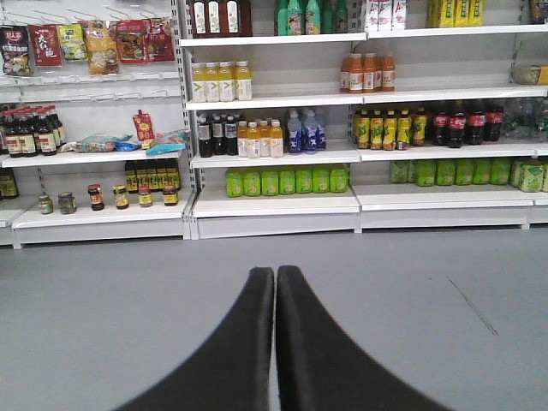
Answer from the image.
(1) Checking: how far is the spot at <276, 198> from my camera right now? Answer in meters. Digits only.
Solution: 2.34
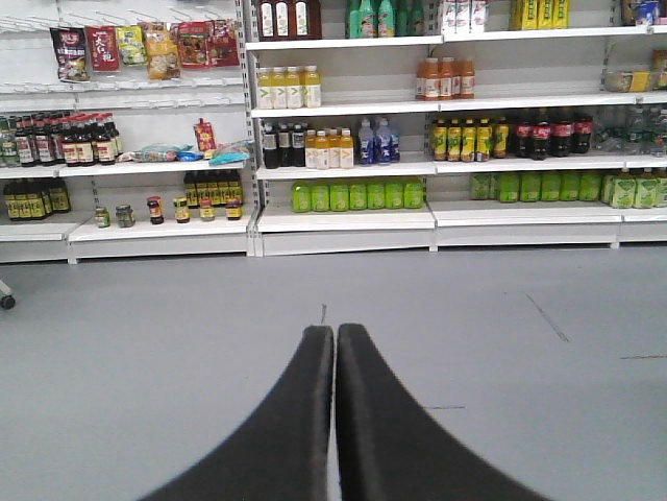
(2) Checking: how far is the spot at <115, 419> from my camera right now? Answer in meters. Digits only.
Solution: 1.51
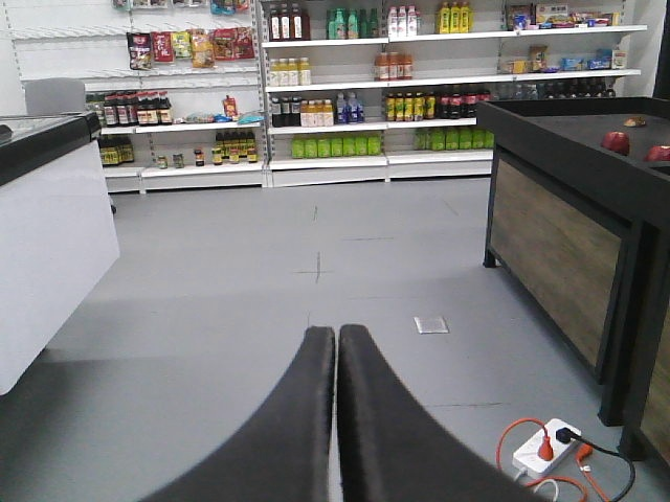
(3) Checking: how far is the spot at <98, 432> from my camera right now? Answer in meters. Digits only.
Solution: 1.52
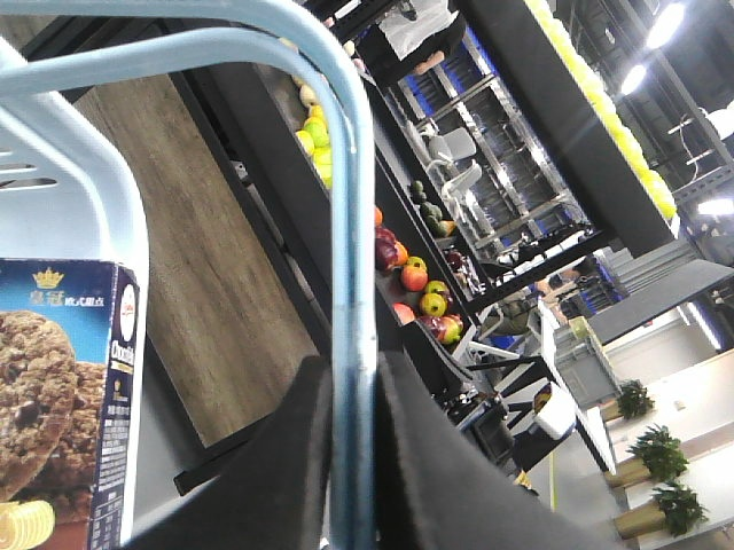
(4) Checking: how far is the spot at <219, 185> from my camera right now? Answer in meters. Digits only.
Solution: 1.34
